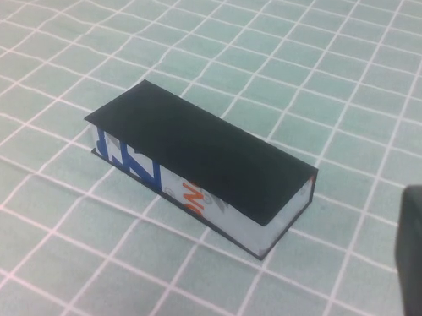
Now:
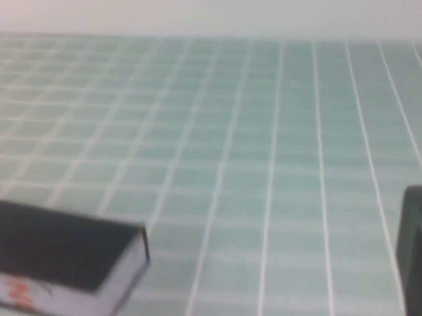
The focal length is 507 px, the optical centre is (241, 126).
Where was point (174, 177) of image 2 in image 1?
[347, 117]
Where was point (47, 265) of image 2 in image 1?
[224, 182]
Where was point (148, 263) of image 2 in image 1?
[309, 203]
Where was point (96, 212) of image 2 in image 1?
[266, 136]
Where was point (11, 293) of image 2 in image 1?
[186, 195]
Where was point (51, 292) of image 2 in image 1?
[222, 208]
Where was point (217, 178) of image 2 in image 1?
[392, 130]
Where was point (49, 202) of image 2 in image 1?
[224, 112]
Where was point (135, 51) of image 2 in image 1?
out of view
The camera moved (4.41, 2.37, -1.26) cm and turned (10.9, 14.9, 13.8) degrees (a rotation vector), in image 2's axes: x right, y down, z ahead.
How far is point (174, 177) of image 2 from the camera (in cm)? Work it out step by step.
In image 1: (347, 117)
Lens distortion: small
With the camera's turn undone = (347, 117) rotated by (-10.9, -14.9, -13.8) degrees = (221, 204)
Parallax in x = 221 − 174 = 47 px
Pixels from centre = 221 − 241 = -20 px
Depth = (focal length × move right − pixels from centre × move ahead) ÷ parallax = (507 × 4.41 − (-20) × (-1.26)) ÷ 47 = (2235.87 − 25.2) ÷ 47 = 2210.67 ÷ 47 = 47.0 cm
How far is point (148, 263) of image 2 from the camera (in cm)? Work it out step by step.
In image 1: (309, 203)
Lens distortion: small
With the camera's turn undone = (309, 203) rotated by (-10.9, -14.9, -13.8) degrees = (207, 301)
Parallax in x = 207 − 148 = 59 px
Pixels from centre = 207 − 241 = -34 px
Depth = (focal length × move right − pixels from centre × move ahead) ÷ parallax = (507 × 4.41 − (-34) × (-1.26)) ÷ 59 = (2235.87 − 42.84) ÷ 59 = 2193.03 ÷ 59 = 37.2 cm
